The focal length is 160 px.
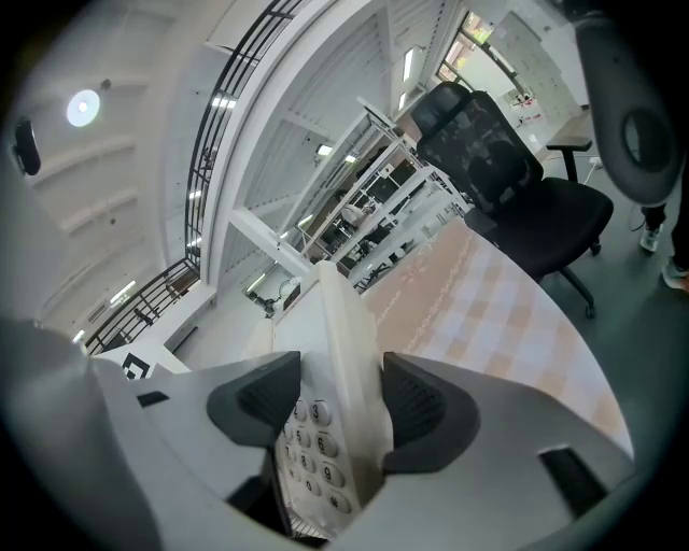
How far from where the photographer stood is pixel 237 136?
4.329 ft

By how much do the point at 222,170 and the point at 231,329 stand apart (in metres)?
3.871

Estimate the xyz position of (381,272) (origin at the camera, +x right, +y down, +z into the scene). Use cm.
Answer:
(71.1, -2.2, 296.5)

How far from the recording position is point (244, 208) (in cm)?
213.5

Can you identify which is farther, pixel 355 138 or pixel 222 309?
pixel 222 309

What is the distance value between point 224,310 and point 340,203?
14.140ft

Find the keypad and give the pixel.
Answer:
(313, 453)

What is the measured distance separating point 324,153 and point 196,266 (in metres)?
3.997

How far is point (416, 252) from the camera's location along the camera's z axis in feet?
1.691

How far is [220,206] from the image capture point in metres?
1.973

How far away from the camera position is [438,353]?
0.740 ft

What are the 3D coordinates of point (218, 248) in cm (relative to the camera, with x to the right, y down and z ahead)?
(-224.8, -46.7, 249.7)

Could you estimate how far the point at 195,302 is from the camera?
2937 millimetres

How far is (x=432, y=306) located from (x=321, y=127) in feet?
11.113

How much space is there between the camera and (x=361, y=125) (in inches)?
52.19

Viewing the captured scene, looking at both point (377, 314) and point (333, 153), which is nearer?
point (377, 314)

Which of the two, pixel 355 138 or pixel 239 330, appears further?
pixel 239 330

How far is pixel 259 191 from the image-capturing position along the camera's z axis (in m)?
2.664
